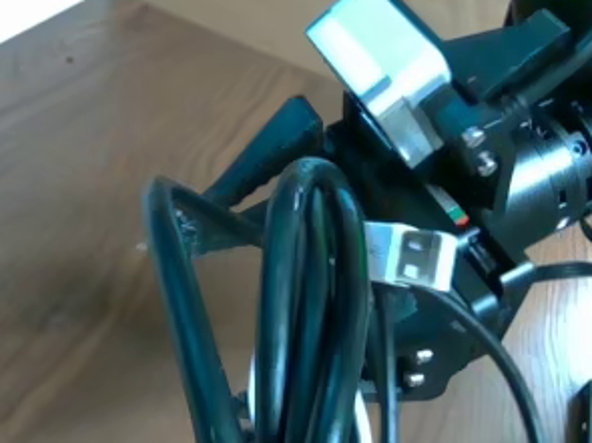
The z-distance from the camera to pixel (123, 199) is 64.1 cm.
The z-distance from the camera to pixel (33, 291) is 53.3 cm.
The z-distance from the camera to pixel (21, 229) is 57.8 cm.
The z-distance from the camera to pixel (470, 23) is 80.5 cm.
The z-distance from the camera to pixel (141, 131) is 72.8 cm.
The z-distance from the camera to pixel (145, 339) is 52.7 cm.
